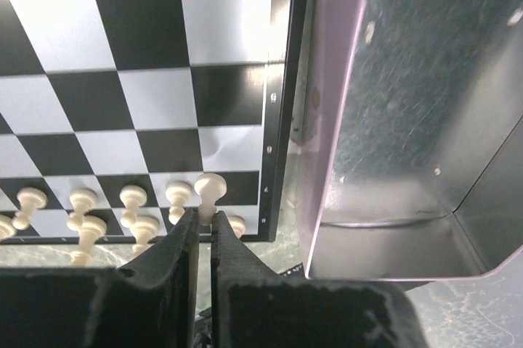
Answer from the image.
> Relative to my fingertips, how far to the side is the metal tray seen at (x=386, y=145) in m? Digits only. Positive means right.
+0.101
> How far is the board seen at (x=280, y=145) displaced sideways from the gripper fingers in m? Digits only. Positive means right.
+0.037
> What lateral correction lines the TCP up with the cream pawn seen at (x=210, y=187) in m? Digits only. Count right as positive.
+0.001
